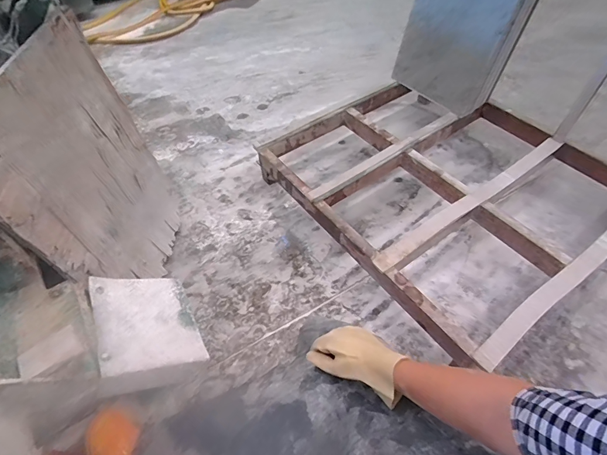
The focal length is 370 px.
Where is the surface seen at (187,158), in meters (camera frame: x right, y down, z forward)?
(-0.533, -0.314, 1.681)

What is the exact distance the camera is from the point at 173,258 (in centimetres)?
134.6

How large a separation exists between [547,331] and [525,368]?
162 millimetres

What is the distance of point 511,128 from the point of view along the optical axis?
1572mm

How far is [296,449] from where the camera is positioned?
0.497 meters

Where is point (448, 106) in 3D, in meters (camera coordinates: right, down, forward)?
(0.620, -0.520, 1.570)

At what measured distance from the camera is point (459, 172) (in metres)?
1.592

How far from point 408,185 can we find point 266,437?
1237mm

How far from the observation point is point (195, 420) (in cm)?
68.5

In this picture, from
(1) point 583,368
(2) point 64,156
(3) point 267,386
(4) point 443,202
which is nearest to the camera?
(3) point 267,386

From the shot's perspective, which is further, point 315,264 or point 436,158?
point 436,158

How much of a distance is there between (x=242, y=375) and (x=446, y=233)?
0.810 metres

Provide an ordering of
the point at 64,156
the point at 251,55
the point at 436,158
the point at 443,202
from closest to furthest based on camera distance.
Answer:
1. the point at 64,156
2. the point at 443,202
3. the point at 436,158
4. the point at 251,55

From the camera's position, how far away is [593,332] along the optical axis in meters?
1.145

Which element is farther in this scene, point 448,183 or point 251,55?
point 251,55

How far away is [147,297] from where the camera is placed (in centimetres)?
89.4

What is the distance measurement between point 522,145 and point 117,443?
1.802 metres

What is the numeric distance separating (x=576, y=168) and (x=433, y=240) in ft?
2.371

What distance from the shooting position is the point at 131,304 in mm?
854

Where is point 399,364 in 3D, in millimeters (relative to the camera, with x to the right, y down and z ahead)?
(130, 185, 498)

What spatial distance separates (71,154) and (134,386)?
559mm

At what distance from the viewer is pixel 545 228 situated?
1389mm

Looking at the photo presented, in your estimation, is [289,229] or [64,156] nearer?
[64,156]
